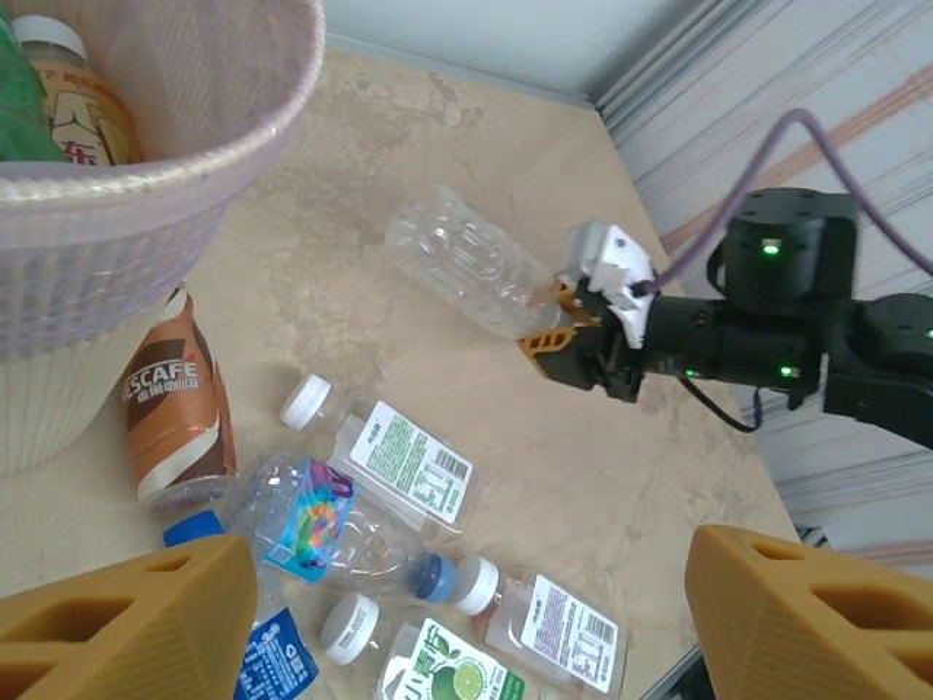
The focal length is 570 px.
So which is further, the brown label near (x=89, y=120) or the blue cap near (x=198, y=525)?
The blue cap

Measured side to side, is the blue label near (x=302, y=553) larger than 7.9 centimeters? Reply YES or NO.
NO

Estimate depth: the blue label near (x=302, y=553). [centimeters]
33.7 centimeters

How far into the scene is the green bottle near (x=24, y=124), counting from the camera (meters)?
0.172 meters

